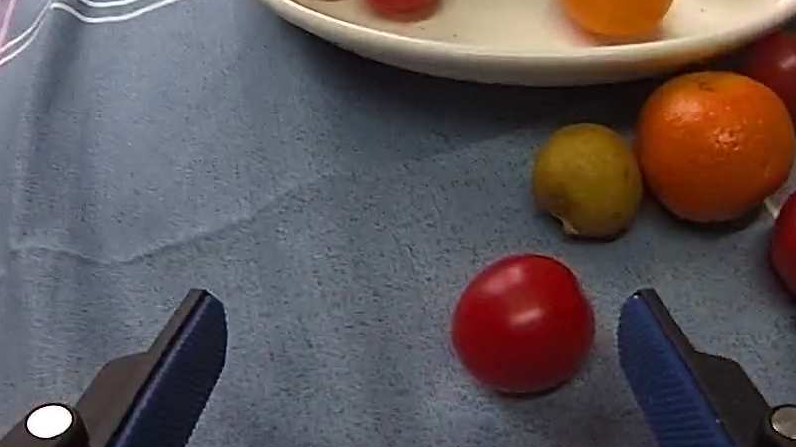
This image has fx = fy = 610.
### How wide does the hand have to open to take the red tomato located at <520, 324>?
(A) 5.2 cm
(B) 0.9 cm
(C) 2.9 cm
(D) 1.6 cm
C

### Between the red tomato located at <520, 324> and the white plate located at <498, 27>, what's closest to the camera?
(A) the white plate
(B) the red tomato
B

